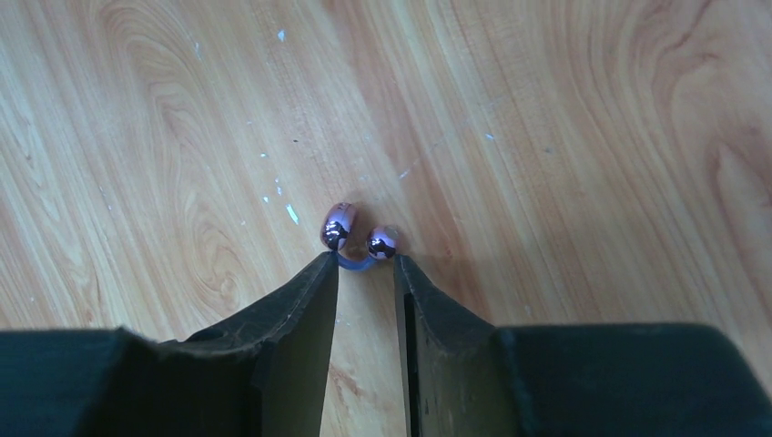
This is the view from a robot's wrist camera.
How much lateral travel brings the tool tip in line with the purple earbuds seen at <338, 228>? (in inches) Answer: It comes to 0.4 inches to the left.
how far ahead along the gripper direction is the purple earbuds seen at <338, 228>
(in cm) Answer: 0.7 centimetres forward.
